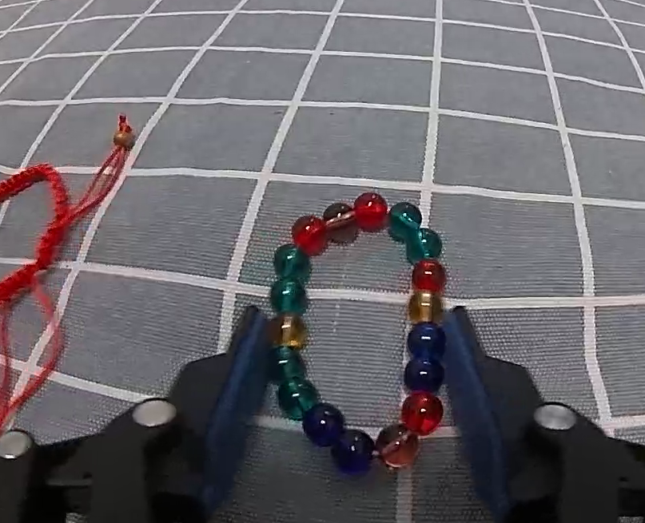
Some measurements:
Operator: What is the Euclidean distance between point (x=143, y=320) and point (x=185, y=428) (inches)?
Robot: Best guess: 2.0 inches.
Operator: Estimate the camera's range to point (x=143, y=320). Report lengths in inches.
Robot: Roughly 4.8 inches from the viewpoint.
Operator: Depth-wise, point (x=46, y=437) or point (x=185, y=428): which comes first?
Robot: Pretty sure it's point (x=185, y=428).
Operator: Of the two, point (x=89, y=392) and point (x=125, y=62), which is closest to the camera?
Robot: Point (x=89, y=392) is closer to the camera.
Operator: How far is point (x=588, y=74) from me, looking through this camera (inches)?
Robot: 7.2 inches or so.
